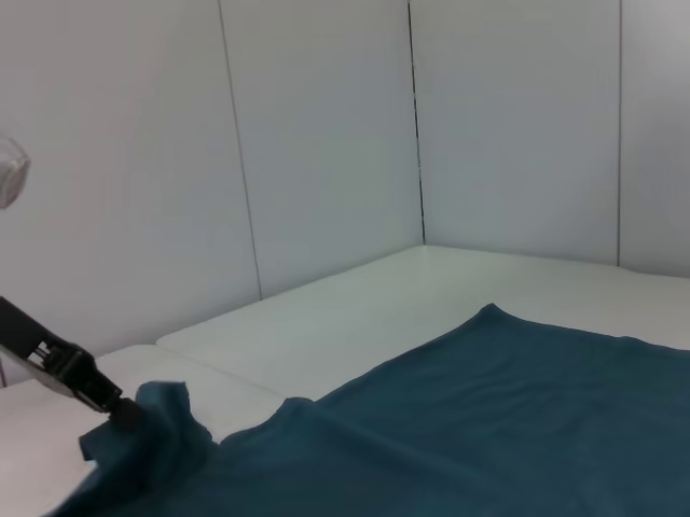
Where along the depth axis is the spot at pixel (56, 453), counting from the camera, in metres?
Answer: 0.619 m
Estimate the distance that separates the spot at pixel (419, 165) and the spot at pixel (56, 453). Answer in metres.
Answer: 0.859 m
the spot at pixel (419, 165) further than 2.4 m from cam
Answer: no
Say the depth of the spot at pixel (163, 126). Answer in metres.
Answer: 0.916 m
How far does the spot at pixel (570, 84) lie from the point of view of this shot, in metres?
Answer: 1.011 m
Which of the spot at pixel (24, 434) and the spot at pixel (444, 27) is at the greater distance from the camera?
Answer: the spot at pixel (444, 27)
